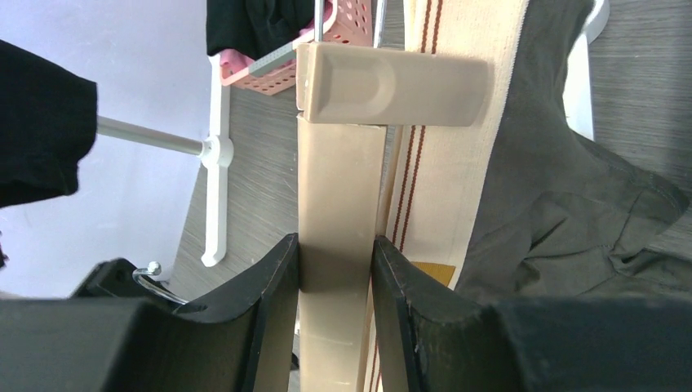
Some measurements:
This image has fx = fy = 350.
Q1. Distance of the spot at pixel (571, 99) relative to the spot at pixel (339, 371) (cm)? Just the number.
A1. 26.2

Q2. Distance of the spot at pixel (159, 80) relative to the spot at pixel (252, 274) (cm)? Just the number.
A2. 64.4

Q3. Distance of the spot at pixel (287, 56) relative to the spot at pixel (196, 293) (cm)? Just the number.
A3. 43.3

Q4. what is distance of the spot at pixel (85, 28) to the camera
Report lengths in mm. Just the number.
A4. 527

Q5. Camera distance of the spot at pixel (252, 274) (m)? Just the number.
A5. 0.096

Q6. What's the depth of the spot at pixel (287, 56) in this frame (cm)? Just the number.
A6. 40.4

